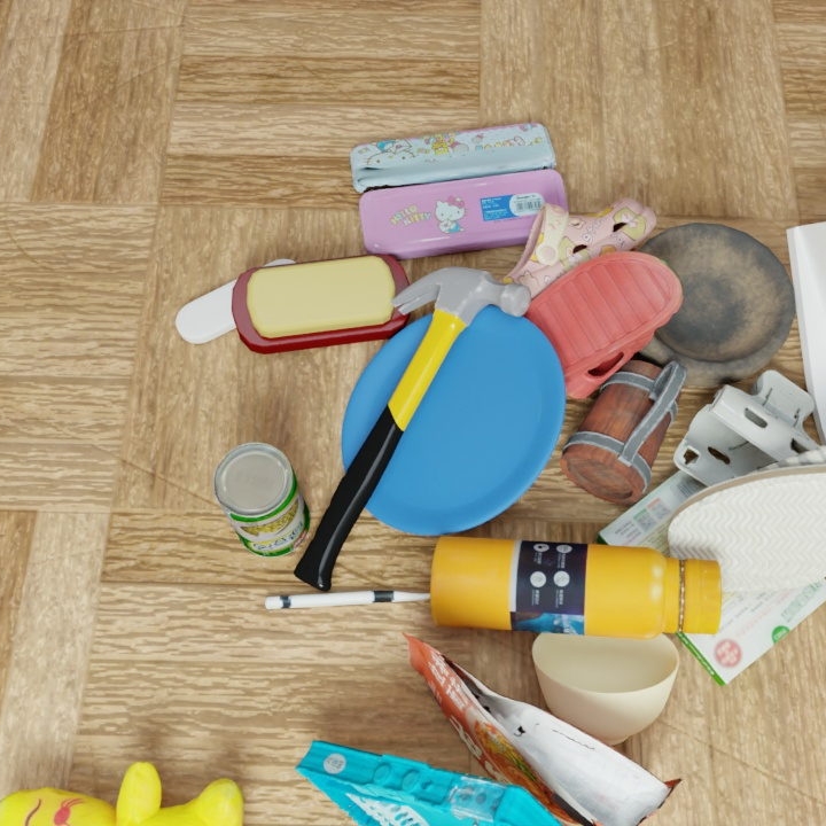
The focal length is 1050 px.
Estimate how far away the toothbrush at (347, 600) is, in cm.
93.1
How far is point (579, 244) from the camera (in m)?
0.978
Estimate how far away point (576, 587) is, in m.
0.841
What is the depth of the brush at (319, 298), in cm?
101.7
